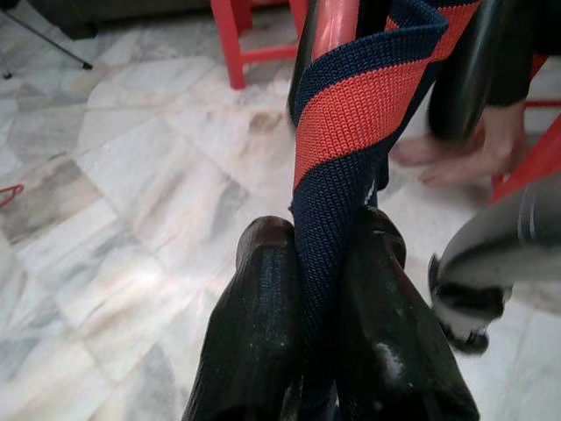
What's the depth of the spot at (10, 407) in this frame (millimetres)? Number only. 867
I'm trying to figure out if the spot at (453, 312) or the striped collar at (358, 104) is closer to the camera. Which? striped collar at (358, 104)
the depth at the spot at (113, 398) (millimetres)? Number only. 831
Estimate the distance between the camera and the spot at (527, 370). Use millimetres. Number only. 729
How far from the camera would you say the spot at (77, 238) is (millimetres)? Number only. 1060
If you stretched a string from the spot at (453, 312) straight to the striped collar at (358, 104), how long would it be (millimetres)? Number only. 452
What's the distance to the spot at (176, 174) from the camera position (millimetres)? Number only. 1104
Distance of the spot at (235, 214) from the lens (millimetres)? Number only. 1000
